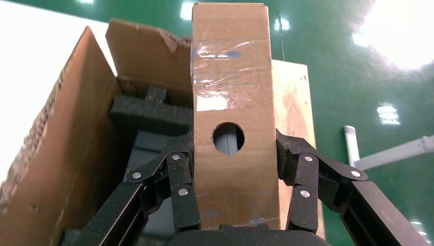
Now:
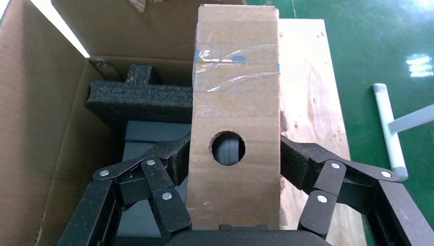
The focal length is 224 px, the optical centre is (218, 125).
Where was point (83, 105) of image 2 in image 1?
[106, 115]
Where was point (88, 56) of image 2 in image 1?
[116, 74]
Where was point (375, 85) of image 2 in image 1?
[346, 127]
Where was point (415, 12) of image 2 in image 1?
[380, 70]
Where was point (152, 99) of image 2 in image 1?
[165, 116]
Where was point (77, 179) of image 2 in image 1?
[91, 175]
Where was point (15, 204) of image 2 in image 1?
[53, 185]
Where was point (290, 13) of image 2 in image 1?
[280, 55]
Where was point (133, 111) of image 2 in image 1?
[146, 124]
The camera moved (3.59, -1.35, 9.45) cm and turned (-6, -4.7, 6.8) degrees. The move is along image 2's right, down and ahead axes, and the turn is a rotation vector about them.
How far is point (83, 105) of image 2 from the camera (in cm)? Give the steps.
Same point in image 1: (106, 115)
Lens distortion: small
With the camera's turn undone = (106, 115) rotated by (6, 4.7, -6.8) degrees = (126, 104)
Disparity in x = 126 − 83 = 43 px
Pixels from centre = 126 − 218 = -92 px
Depth = (focal length × move right − pixels from centre × move ahead) ÷ disparity = (224 × 3.59 − (-92) × 9.45) ÷ 43 = (804.16 − (-869.4)) ÷ 43 = 1673.56 ÷ 43 = 38.9 cm
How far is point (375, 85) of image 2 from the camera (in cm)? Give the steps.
Same point in image 1: (346, 127)
Lens distortion: small
With the camera's turn undone = (346, 127) rotated by (6, 4.7, -6.8) degrees = (371, 86)
Disparity in x = 371 − 375 = -4 px, too small to triangulate
Depth by eye ≈ 124.6 cm
